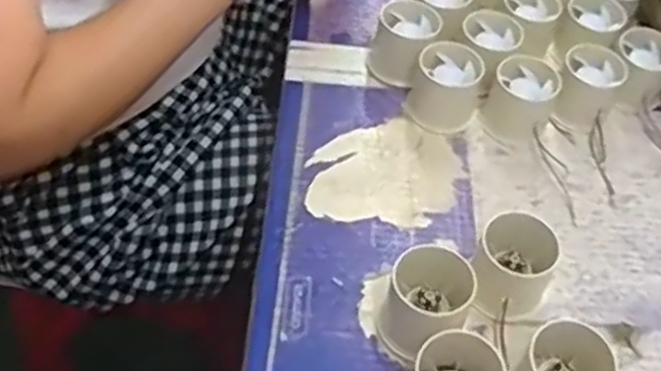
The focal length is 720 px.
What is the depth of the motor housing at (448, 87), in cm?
58.0
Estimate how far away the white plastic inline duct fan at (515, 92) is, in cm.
58.8
